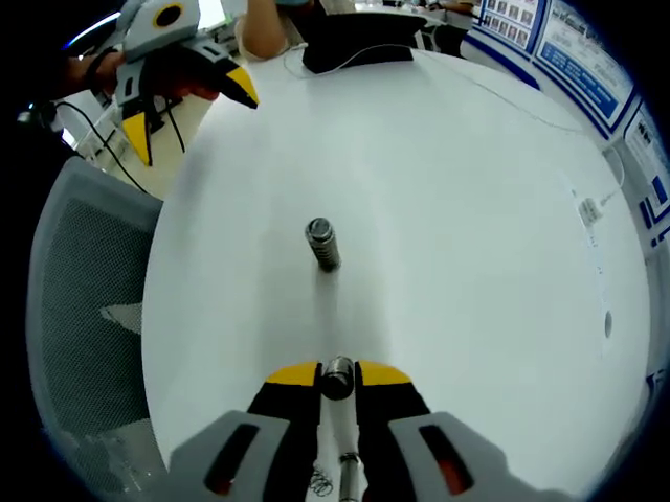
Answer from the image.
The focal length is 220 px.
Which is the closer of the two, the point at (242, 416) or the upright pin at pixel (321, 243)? point at (242, 416)
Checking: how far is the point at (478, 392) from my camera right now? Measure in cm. 12.4
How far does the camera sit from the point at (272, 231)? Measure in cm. 17.8
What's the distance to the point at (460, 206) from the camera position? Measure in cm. 17.8
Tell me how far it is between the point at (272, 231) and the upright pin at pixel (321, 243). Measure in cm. 7.9
